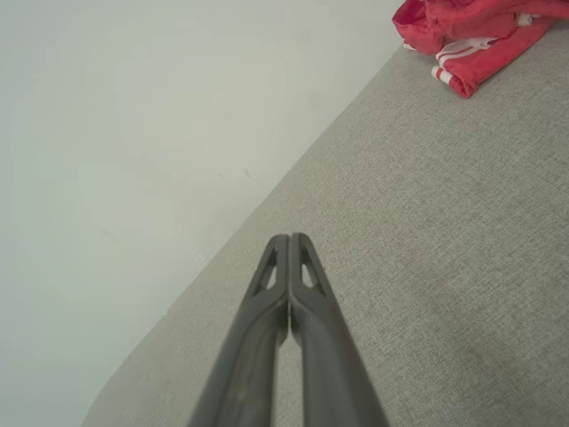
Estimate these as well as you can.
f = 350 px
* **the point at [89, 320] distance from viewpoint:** 77cm
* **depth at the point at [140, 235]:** 69cm
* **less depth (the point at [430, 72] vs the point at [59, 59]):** the point at [430, 72]
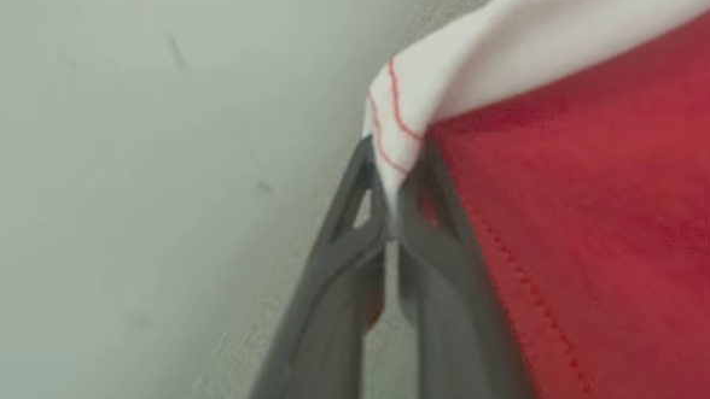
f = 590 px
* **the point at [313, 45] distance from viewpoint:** 36cm
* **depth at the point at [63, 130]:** 27cm
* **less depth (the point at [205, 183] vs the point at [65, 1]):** the point at [65, 1]
